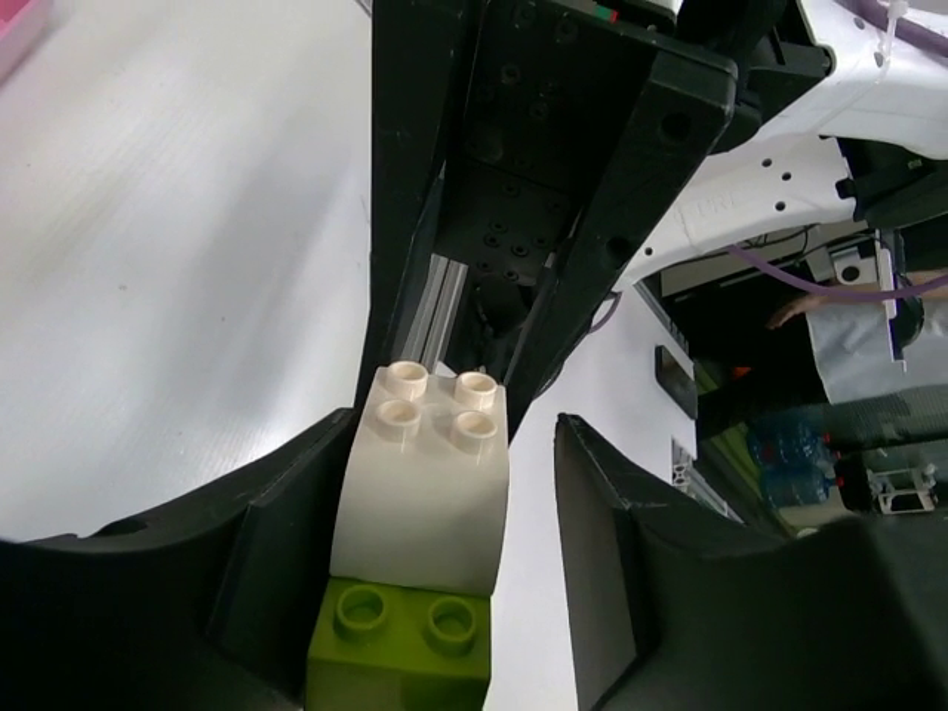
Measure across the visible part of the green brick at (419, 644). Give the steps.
Actual size ~ 3.3 cm
Edge pixels: (311, 644), (489, 644)
Apparent size = 489 - 311 = 178 px
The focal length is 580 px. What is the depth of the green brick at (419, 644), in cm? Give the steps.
Distance = focal length * actual size / apparent size = 580 * 3.3 / 178 = 10.8 cm
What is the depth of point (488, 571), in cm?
11.9
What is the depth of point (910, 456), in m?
4.139
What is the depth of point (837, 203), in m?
0.411
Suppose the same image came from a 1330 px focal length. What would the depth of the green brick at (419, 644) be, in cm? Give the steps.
Distance = focal length * actual size / apparent size = 1330 * 3.3 / 178 = 24.7 cm
